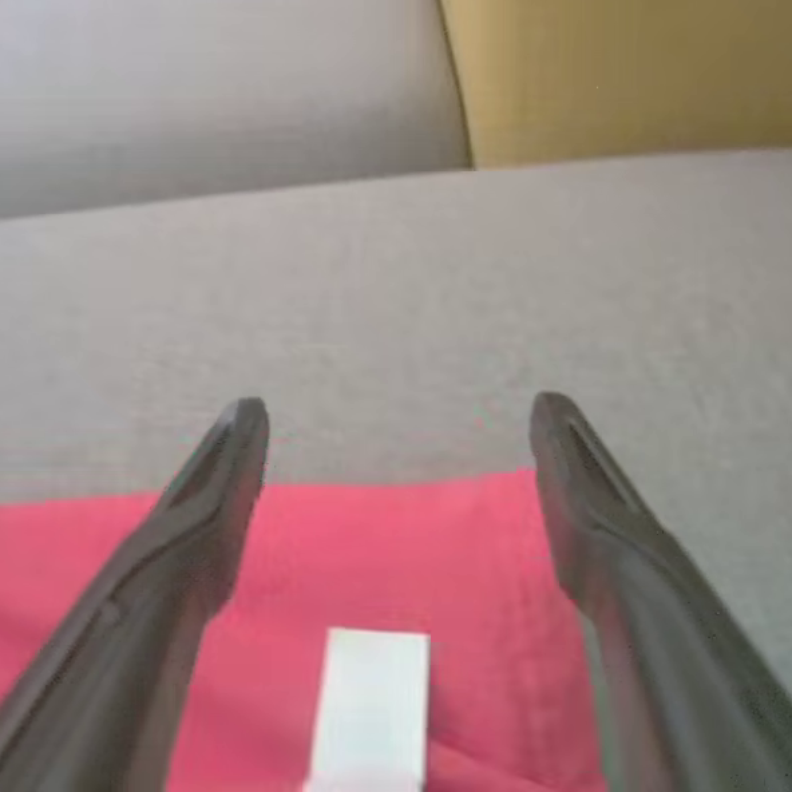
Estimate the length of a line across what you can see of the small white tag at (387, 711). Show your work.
Physical size ~ 2.6 cm
Opposite edges: (318, 709), (426, 713)
Size in pixels = sqrt((426 - 318)**2 + (713 - 709)**2) = 108 px
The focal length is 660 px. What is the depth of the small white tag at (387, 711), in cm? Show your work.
Distance from the camera = focal length * physical size / size in pixels = 660 * 2.6 / 108 = 15.9 cm
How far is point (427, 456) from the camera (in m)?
0.232
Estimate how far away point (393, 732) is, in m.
0.155
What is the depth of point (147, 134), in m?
0.516
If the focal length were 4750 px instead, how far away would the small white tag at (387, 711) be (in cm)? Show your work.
Distance from the camera = focal length * physical size / size in pixels = 4750 * 2.6 / 108 = 114.4 cm
